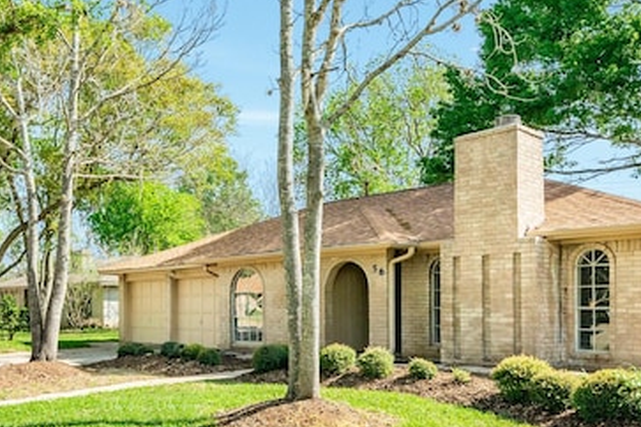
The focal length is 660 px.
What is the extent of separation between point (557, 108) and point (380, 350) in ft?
36.8

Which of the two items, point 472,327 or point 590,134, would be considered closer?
point 472,327

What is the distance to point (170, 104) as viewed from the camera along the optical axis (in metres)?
18.1

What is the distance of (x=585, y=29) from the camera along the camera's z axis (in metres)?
18.6

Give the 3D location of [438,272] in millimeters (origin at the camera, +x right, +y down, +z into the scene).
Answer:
(2484, 1251, 13982)

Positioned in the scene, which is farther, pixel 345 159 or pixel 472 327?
pixel 345 159

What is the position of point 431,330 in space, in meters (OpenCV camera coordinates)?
(2.30, 2.44, 13.73)

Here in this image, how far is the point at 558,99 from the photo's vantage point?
18590mm

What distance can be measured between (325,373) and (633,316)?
516 cm

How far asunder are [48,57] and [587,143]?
606 inches

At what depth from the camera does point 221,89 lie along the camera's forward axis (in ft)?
66.2

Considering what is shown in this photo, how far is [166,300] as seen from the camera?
19.1 metres

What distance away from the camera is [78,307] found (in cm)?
3134

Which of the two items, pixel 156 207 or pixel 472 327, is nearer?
pixel 472 327

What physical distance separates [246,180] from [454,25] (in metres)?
38.7

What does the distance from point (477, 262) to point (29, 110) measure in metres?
11.3

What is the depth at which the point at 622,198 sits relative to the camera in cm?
1280

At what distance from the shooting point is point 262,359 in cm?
1224

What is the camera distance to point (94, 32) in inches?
534

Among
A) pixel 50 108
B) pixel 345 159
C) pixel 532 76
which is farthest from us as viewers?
pixel 345 159

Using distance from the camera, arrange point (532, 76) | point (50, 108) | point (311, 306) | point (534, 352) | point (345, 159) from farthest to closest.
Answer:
1. point (345, 159)
2. point (532, 76)
3. point (50, 108)
4. point (534, 352)
5. point (311, 306)

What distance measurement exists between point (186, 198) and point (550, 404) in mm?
27315

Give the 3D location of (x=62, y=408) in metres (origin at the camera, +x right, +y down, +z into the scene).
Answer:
(-3.56, 2.69, 8.92)
